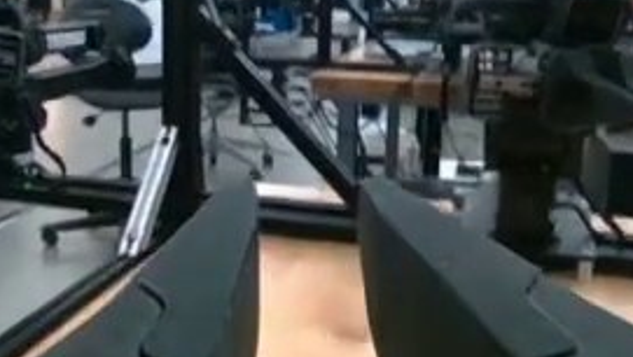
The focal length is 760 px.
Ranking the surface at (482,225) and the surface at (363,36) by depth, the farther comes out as the surface at (363,36).
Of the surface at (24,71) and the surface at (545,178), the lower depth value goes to the surface at (545,178).
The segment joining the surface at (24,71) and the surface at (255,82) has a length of 31 centimeters.
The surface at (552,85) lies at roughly 58 centimeters from the camera.
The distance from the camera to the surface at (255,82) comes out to 81 centimeters.
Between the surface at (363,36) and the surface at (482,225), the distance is 207 centimeters.
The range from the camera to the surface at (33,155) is 93 centimeters.
